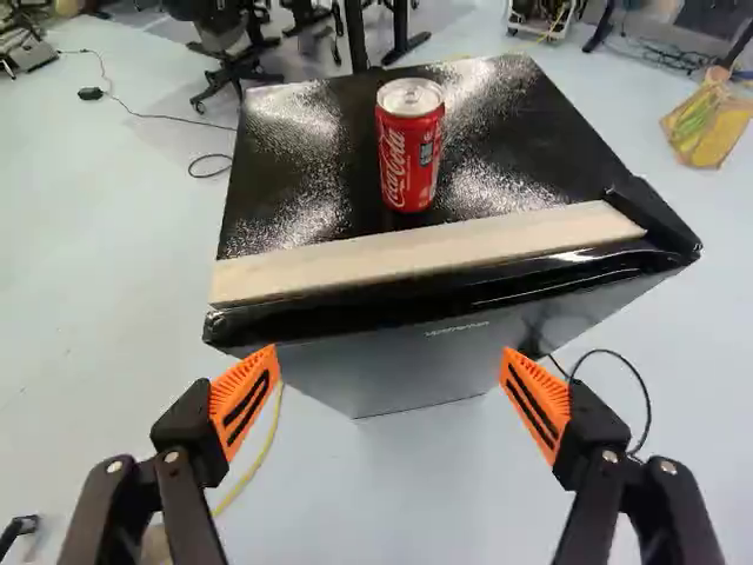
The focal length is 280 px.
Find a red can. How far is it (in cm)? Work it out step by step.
Position in the image: (410, 145)
Endpoints: (378, 145), (441, 145)
Apparent size = 441 - 378 = 63 px
Real size ≈ 5.6 cm
Depth = focal length * real size / apparent size = 280 * 5.6 / 63 = 24.9 cm
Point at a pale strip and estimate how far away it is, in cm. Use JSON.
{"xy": [425, 251], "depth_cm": 28.0}
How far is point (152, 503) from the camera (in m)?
0.105
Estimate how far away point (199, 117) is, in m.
1.844
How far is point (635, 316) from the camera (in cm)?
107.8
